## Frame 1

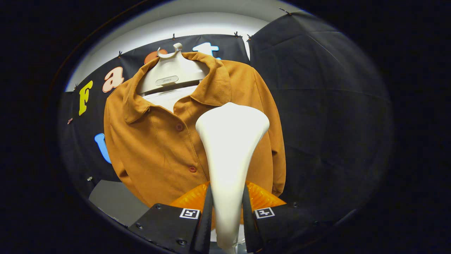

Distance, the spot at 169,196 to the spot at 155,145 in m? 0.136
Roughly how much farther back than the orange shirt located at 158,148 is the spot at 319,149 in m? 0.239
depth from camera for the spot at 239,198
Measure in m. 0.104
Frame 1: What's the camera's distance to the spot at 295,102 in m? 0.557
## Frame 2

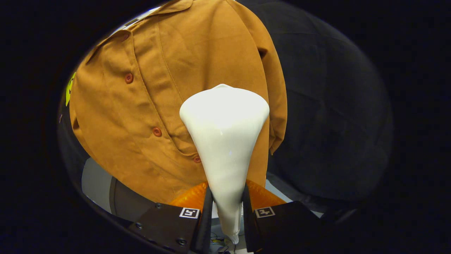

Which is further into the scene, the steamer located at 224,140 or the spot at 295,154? spot at 295,154
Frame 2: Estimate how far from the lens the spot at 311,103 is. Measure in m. 0.401
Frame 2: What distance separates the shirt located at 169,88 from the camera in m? 0.122
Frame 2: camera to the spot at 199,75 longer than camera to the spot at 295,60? no
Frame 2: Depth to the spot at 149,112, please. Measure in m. 0.129
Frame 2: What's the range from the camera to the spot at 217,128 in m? 0.103
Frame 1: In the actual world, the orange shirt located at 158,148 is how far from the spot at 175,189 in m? 0.109
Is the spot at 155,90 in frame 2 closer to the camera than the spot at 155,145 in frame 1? yes
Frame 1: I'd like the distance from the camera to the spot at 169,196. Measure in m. 0.198
